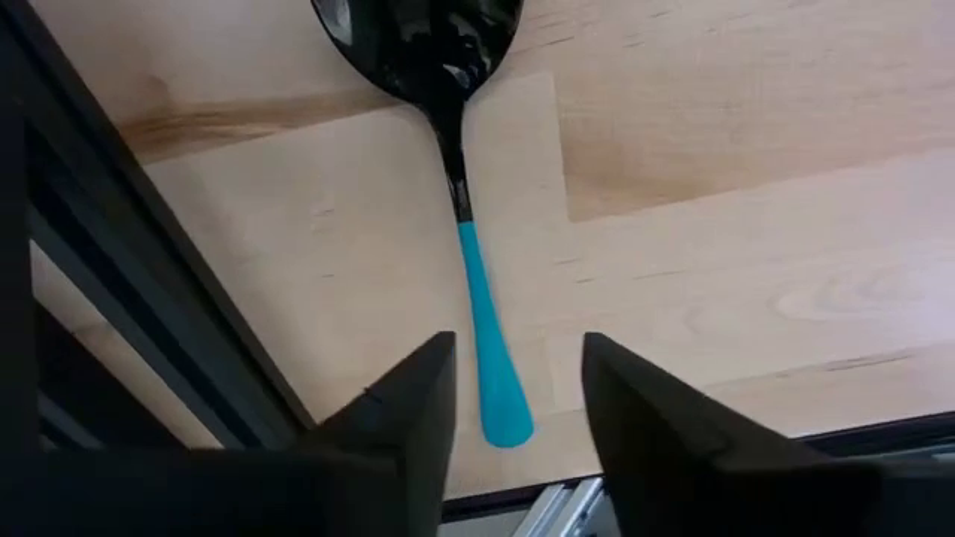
TCP to the spoon at (x=475, y=284) along tool axis ... 5.5 cm
